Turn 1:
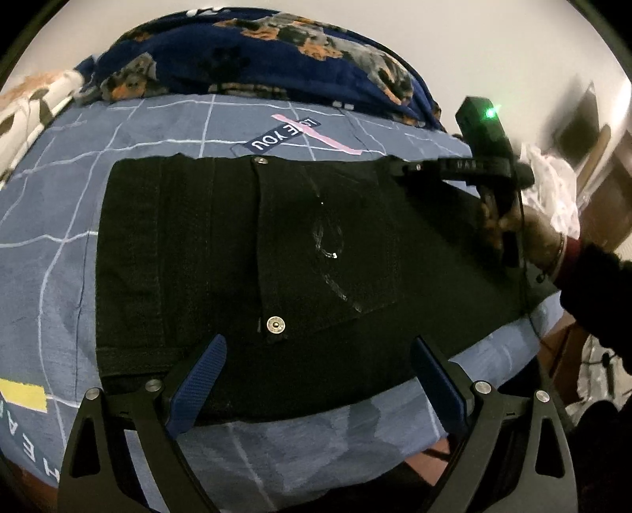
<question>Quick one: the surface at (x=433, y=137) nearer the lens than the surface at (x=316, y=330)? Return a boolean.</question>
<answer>False</answer>
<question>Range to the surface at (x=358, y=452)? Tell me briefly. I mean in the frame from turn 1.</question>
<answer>Depth: 4.3 in.</answer>
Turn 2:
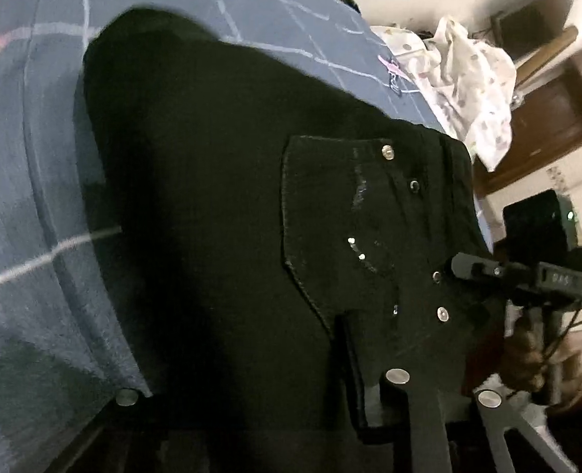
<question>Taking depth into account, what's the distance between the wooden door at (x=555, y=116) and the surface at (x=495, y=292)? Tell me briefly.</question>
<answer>Best guess: 167.8 in.</answer>
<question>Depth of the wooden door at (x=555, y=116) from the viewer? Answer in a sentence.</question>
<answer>It's roughly 102.6 in from the lens.</answer>
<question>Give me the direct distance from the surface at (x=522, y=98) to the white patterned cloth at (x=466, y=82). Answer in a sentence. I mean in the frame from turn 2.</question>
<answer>I'd say 94.9 in.</answer>
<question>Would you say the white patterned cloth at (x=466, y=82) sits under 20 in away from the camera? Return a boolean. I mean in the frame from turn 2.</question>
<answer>False</answer>
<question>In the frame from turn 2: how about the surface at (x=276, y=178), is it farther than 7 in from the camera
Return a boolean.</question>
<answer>False</answer>
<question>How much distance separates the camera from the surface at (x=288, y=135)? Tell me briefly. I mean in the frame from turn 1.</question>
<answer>Maybe 10.7 in.</answer>
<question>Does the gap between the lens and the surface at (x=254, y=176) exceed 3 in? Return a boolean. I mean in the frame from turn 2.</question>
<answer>True</answer>
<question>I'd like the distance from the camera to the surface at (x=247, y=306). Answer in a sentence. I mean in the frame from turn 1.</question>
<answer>Its depth is about 5.1 in.</answer>
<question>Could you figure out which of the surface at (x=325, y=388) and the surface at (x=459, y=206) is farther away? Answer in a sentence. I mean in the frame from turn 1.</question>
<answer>It's the surface at (x=459, y=206).</answer>
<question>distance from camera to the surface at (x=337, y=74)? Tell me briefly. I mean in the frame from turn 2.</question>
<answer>Close to 11.9 in.</answer>
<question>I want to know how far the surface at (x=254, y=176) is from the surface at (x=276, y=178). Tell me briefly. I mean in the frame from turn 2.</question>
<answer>roughly 0.4 in</answer>
